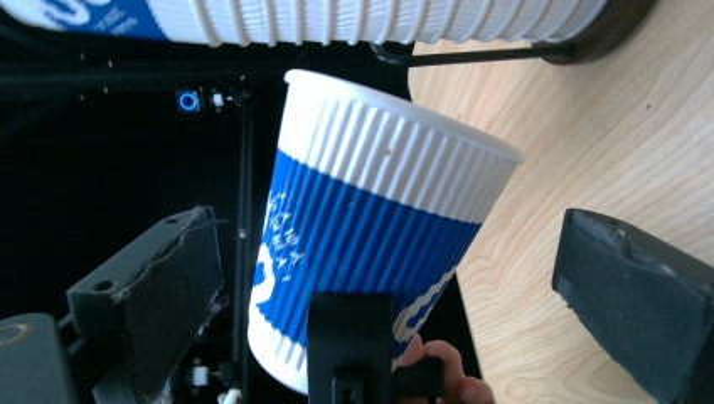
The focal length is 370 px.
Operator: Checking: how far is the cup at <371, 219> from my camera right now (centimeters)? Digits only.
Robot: 7.9
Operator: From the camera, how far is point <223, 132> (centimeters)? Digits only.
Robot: 133.9
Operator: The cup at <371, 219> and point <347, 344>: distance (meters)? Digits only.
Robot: 0.027
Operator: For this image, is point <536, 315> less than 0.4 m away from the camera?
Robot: yes
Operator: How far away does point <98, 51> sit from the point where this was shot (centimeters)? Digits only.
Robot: 130.8
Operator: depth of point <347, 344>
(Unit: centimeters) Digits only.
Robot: 7.8
